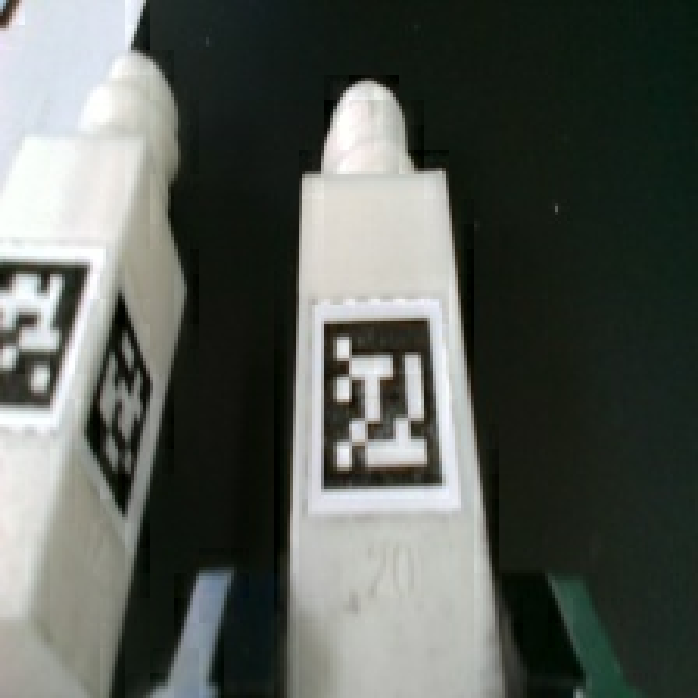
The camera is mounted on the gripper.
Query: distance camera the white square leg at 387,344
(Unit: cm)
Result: 8.2cm
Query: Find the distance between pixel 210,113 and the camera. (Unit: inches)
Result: 6.3in
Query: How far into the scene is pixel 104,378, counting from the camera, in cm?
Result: 9.6cm
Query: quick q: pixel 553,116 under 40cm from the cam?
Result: yes
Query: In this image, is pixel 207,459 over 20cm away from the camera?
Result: no
